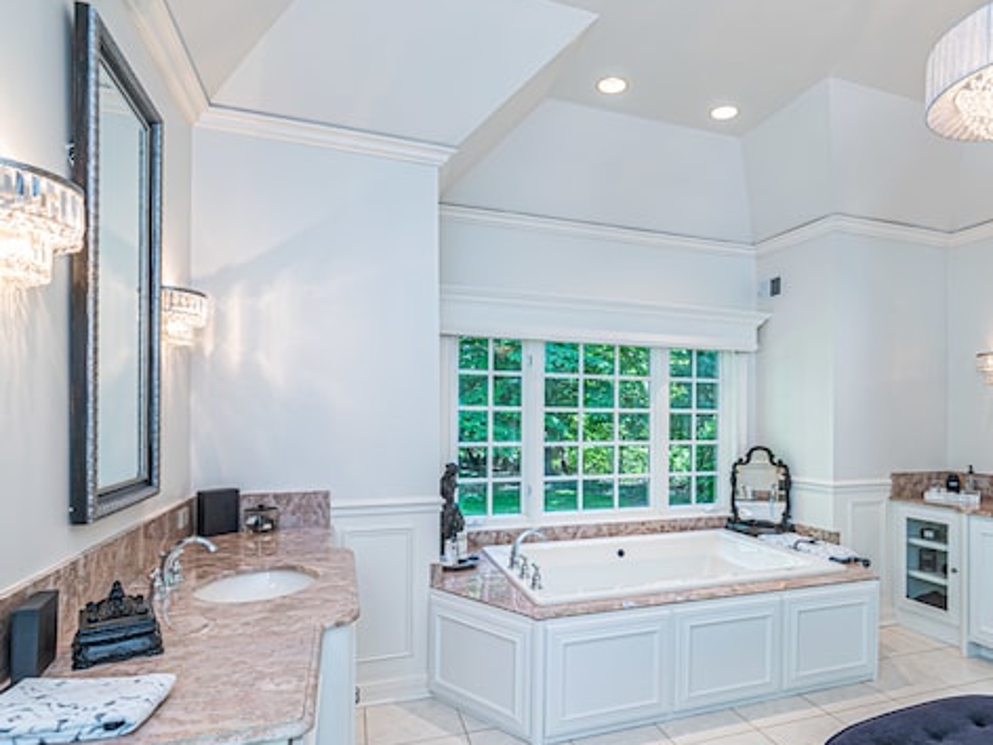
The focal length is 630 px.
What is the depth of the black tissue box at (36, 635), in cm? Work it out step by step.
Opposite edges: (34, 593), (31, 677)
True size: about 17.3 cm
Size in pixels = sqrt((34 - 31)^2 + (677 - 593)^2) = 84 px
Depth = focal length * true size / size in pixels = 630 * 17.3 / 84 = 129.8 cm
